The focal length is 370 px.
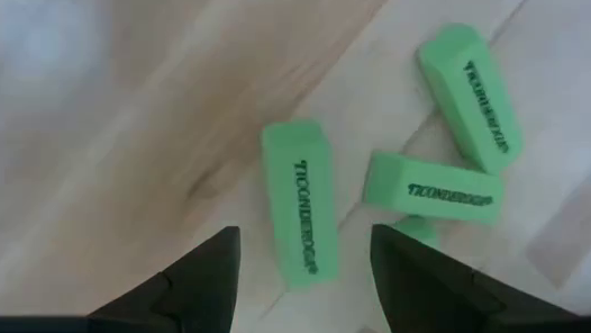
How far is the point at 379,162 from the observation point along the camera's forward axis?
0.479ft

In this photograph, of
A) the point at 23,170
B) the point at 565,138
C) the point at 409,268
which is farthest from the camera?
the point at 565,138

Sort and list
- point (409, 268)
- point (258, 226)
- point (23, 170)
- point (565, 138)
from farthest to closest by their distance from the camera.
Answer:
point (565, 138) → point (258, 226) → point (23, 170) → point (409, 268)

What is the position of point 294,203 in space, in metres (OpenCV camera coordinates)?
(0.000, 0.013, 0.127)

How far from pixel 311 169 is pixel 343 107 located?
2.9 cm

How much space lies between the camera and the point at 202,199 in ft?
0.42

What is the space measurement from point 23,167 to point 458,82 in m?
0.15

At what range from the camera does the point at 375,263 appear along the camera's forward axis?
10.3 cm

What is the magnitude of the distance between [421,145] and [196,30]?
99mm

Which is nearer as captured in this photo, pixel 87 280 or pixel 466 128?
pixel 87 280

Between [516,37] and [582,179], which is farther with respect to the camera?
[582,179]

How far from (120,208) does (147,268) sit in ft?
0.08

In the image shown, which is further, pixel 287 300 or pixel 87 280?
pixel 287 300

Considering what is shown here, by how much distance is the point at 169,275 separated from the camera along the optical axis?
2.78 inches

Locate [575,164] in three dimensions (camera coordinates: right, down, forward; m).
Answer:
(0.141, -0.001, 0.190)

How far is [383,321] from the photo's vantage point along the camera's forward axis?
0.563ft

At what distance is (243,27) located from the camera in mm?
120

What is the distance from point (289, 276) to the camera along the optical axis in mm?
134

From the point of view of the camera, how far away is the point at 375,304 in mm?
168

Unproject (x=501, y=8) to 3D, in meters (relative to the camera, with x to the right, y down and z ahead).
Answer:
(0.083, -0.064, 0.152)

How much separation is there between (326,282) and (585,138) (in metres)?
0.15

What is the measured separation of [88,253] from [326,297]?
96 millimetres

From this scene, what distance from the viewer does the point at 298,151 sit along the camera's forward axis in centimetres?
12.3
